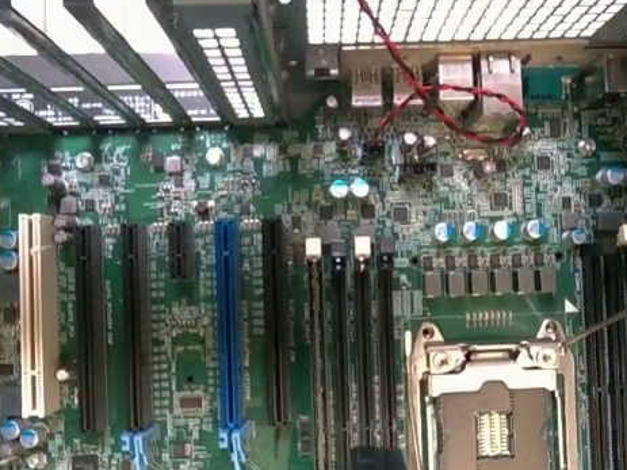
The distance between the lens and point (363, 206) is 0.243 meters.
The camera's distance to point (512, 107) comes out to 0.213 meters.
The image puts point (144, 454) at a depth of 0.221 meters.
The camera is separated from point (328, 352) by 0.235 meters.
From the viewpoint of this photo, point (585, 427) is 0.232 meters away.
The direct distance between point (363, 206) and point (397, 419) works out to 0.097 meters.
